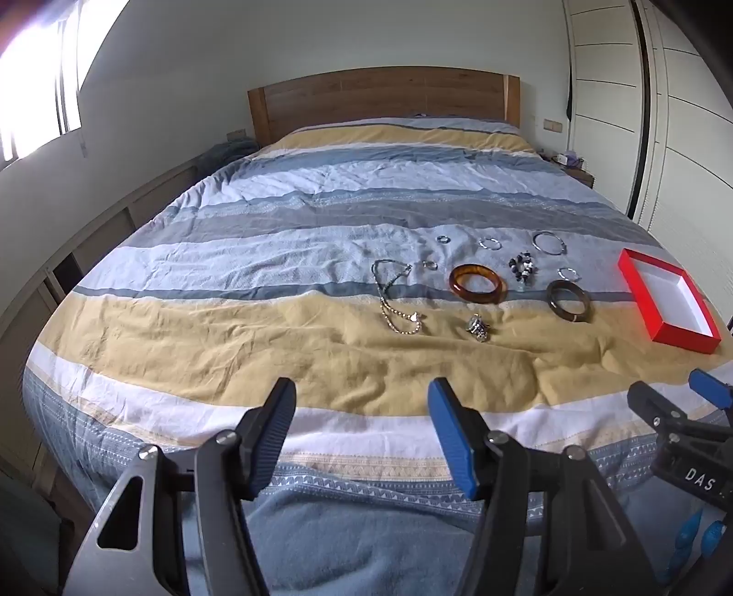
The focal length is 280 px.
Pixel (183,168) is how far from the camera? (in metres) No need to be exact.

It's roughly 1.46 m from the lens.

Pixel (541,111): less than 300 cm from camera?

yes

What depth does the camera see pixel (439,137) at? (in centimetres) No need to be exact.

About 123 cm from the camera.

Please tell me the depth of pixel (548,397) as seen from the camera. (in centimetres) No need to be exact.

That's 23 cm.

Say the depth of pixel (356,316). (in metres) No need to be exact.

Its depth is about 0.32 m.

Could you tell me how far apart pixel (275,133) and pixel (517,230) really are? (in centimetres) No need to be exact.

My estimate is 183 cm.

